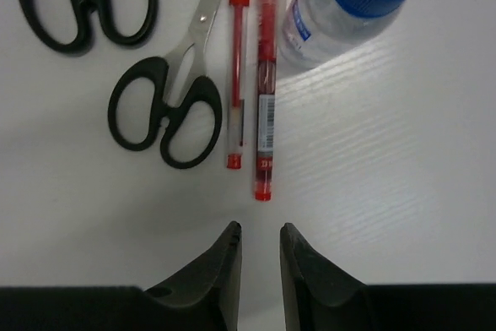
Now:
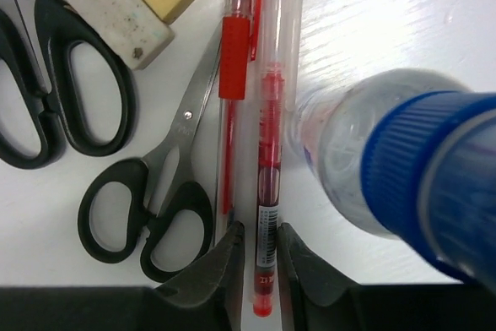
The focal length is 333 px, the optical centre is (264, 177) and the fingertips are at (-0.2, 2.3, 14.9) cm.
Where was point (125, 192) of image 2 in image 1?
[149, 86]
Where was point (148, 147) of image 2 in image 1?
[168, 47]
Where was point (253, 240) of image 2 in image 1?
[254, 128]
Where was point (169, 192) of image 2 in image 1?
[185, 86]
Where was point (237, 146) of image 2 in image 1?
[242, 47]
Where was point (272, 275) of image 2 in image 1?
[271, 160]
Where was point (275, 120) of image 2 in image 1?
[271, 21]
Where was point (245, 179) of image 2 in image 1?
[248, 75]
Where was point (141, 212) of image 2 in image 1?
[162, 105]
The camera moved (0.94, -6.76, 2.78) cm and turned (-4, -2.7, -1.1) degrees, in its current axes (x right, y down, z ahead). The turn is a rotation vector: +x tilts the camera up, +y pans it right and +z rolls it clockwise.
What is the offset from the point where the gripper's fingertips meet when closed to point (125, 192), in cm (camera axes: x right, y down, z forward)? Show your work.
In image 1: (149, 86)
Lens distortion: small
Without the rotation = (149, 86) rotated by (4, 2.7, 1.1) degrees = (166, 60)
Parallax in y = 60 − 192 = -132 px
Pixels from centre = 60 − 177 = -117 px
Depth = (focal length × move down − pixels from centre × move ahead) / parallax = (333 × (-6.76) − (-117) × 2.78) / (-132) = (-2251.08 − (-325.26)) / (-132) = -1925.82 / (-132) = 14.6 cm
Right of the camera = (x − centre x) × depth / focal length = (125 − 264) × 14.6 / 333 = -6.1 cm
Down from the camera = (y − centre y) × depth / focal length = (192 − 177) × 14.6 / 333 = 0.7 cm
Offset = (right, down, depth) − fingertips = (-6.1, 0.7, 14.6) − (-0.2, 2.3, 14.9) = (-5.9, -1.6, -0.3) cm
Between the fingers? no
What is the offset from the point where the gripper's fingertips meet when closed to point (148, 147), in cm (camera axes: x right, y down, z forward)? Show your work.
In image 1: (168, 47)
Lens distortion: small
Without the rotation = (168, 47) rotated by (4, 2.7, 1.1) degrees = (185, 20)
Parallax in y = 20 − 147 = -127 px
Pixels from centre = 20 − 177 = -157 px
Depth = (focal length × move down − pixels from centre × move ahead) / parallax = (333 × (-6.76) − (-157) × 2.78) / (-127) = (-2251.08 − (-436.46)) / (-127) = -1814.62 / (-127) = 14.3 cm
Right of the camera = (x − centre x) × depth / focal length = (148 − 264) × 14.3 / 333 = -5.0 cm
Down from the camera = (y − centre y) × depth / focal length = (147 − 177) × 14.3 / 333 = -1.3 cm
Offset = (right, down, depth) − fingertips = (-5.0, -1.3, 14.3) − (-0.2, 2.3, 14.9) = (-4.8, -3.6, -0.6) cm
Between the fingers? no
